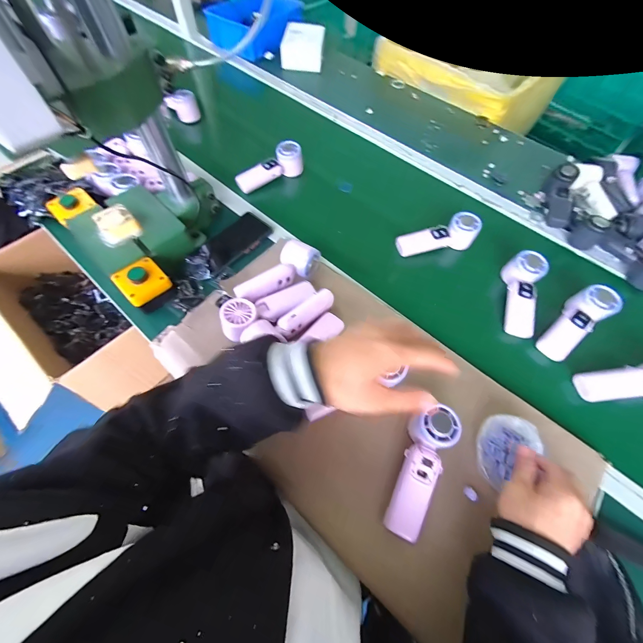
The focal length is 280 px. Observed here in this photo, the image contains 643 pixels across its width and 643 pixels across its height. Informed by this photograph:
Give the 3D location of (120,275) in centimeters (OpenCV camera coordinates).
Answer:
(-33.2, -7.6, 45.7)

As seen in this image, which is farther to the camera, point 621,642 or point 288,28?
point 288,28

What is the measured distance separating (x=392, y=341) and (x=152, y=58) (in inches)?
18.41

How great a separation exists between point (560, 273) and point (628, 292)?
120mm

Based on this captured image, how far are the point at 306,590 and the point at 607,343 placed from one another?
80.4 cm

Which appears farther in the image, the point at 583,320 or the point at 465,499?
the point at 583,320

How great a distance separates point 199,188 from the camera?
53.5 cm

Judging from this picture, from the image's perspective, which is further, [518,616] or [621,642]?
[621,642]

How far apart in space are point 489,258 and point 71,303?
1.099 meters

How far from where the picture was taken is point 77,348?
73.6 centimetres

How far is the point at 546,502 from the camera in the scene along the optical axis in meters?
0.303

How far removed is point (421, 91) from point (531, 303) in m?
0.788

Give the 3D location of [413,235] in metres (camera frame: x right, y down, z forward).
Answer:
(0.187, -0.176, 0.565)

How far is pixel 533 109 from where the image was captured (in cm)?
91.2

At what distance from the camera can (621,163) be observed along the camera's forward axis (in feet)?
2.255

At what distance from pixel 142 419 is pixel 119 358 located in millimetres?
510

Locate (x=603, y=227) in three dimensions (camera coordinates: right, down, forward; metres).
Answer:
(0.573, -0.192, 0.564)

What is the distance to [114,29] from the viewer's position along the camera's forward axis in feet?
1.087

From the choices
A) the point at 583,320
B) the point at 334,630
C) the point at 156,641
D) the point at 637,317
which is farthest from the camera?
the point at 637,317

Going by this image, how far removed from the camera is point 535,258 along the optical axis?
20.67 inches

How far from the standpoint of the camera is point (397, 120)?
791 millimetres

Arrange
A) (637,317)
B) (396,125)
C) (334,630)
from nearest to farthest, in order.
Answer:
(334,630), (637,317), (396,125)

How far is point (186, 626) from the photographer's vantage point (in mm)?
167
